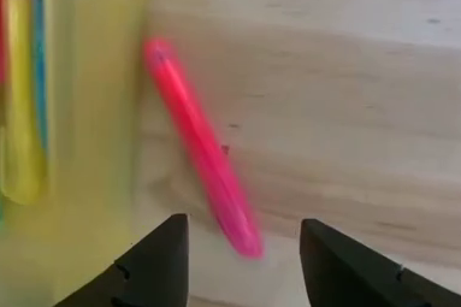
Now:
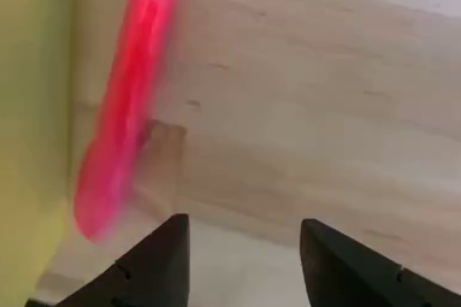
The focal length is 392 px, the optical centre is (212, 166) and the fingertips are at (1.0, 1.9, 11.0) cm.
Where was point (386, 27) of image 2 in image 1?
[376, 56]
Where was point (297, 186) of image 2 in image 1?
[323, 188]
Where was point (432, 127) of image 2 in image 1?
[424, 130]
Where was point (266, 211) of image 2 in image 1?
[299, 212]
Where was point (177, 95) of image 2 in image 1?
[223, 121]
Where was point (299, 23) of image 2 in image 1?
[309, 58]
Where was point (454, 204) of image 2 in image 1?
[452, 193]
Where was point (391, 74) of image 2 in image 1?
[385, 91]
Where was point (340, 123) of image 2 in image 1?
[351, 133]
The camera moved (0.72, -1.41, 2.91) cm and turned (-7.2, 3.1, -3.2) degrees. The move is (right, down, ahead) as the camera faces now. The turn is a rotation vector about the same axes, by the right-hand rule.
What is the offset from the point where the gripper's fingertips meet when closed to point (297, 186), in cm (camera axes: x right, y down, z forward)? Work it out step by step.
Match in image 1: (323, 188)
Lens distortion: small
Without the rotation = (323, 188) rotated by (7.2, -3.1, 3.2) degrees = (300, 144)
Disparity in y = 144 - 186 = -42 px
Pixels from centre = 144 - 166 = -22 px
Depth = (focal length * move down - pixels from centre * move ahead) / disparity = (392 * (-1.41) - (-22) * 2.91) / (-42) = (-552.72 - (-64.02)) / (-42) = -488.7 / (-42) = 11.6 cm
Right of the camera = (x - centre x) * depth / focal length = (297 - 212) * 11.6 / 392 = 2.5 cm
Down from the camera = (y - centre y) * depth / focal length = (186 - 166) * 11.6 / 392 = 0.6 cm
From the fingertips = (right, down, depth) - fingertips = (2.5, 0.6, 11.6) - (1.0, 1.9, 11.0) = (1.5, -1.3, 0.6) cm
Would the fingertips close on that exact spot? maybe
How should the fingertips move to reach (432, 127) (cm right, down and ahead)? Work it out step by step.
Match in image 1: (424, 130)
Lens distortion: small
Without the rotation = (424, 130) rotated by (7.2, -3.1, 3.2) degrees = (404, 93)
Disparity in y = 93 - 127 = -34 px
Pixels from centre = 93 - 166 = -73 px
Depth = (focal length * move down - pixels from centre * move ahead) / disparity = (392 * (-1.41) - (-73) * 2.91) / (-34) = (-552.72 - (-212.43)) / (-34) = -340.29 / (-34) = 10.0 cm
Right of the camera = (x - centre x) * depth / focal length = (432 - 212) * 10.0 / 392 = 5.6 cm
Down from the camera = (y - centre y) * depth / focal length = (127 - 166) * 10.0 / 392 = -1.0 cm
From the fingertips = (right, down, depth) - fingertips = (5.6, -1.0, 10.0) - (1.0, 1.9, 11.0) = (4.6, -2.9, -1.0) cm
Would the fingertips close on that exact spot? no
